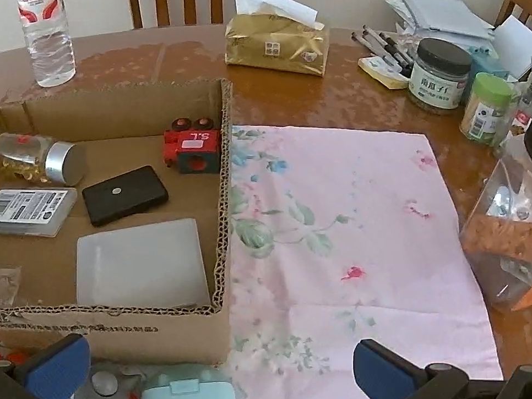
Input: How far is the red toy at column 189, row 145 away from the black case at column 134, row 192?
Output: Approx. 6.2 centimeters
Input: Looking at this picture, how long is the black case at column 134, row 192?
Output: Approx. 6.7 centimeters
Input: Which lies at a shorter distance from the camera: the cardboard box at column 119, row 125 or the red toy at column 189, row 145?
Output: The red toy
